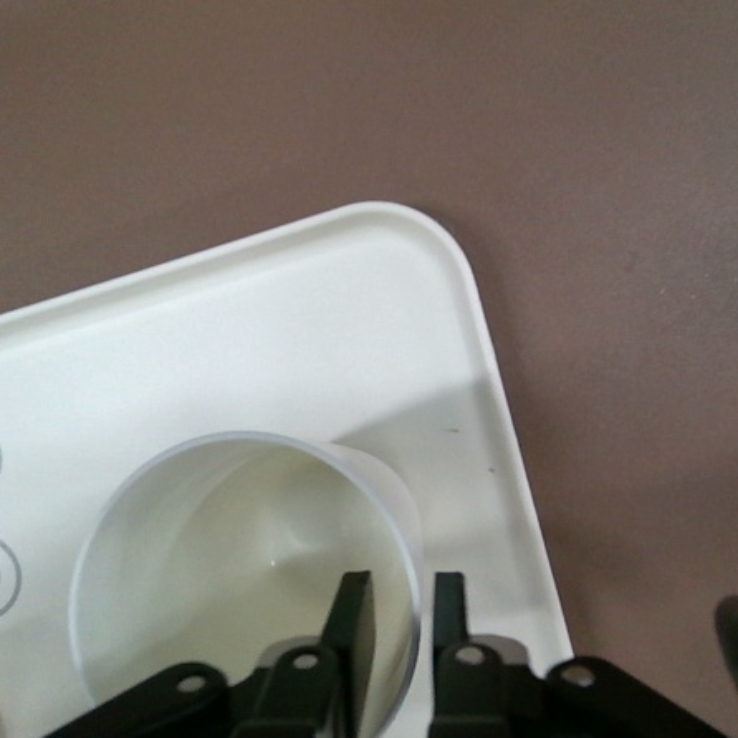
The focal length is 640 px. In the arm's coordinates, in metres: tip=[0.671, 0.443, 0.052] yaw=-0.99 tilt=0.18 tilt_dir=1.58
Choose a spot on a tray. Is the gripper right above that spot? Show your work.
Tray: at (330, 328)
Where the gripper would land: (430, 553)
Gap right in the image ≈ -0.032 m
Gap up in the image ≈ 0.075 m
Image right, in the arm's axes = (cos(yaw), sin(yaw)) = (cos(-0.99), sin(-0.99)) = (0.549, -0.836)
Image up, in the arm's axes = (-sin(yaw), cos(yaw)) = (0.836, 0.549)
Move = gap right × image right + gap up × image up = -0.032 × (0.549, -0.836) + 0.075 × (0.836, 0.549) = (0.045, 0.068) m
Goal = tip + move = (0.671, 0.443) + (0.045, 0.068) = (0.716, 0.511) m
Distance to move = √(0.045² + 0.068²) = 0.082 m
Lined up (within 0.02 m)? 0.082 ≥ 0.02, so no
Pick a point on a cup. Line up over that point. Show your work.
Cup: at (215, 556)
Where the gripper would land: (430, 553)
Gap right in the image ≈ -0.057 m
Gap up in the image ≈ 0.008 m
Image right, in the arm's axes = (cos(yaw), sin(yaw)) = (cos(-0.99), sin(-0.99)) = (0.549, -0.836)
Image up, in the arm's axes = (-sin(yaw), cos(yaw)) = (0.836, 0.549)
Move = gap right × image right + gap up × image up = -0.057 × (0.549, -0.836) + 0.008 × (0.836, 0.549) = (-0.025, 0.052) m
Goal = tip + move = (0.671, 0.443) + (-0.025, 0.052) = (0.646, 0.495) m
Distance to move = √((-0.025)² + 0.052²) = 0.058 m
Lined up before moving (within 0.02 m)? 0.058 ≥ 0.02, so no
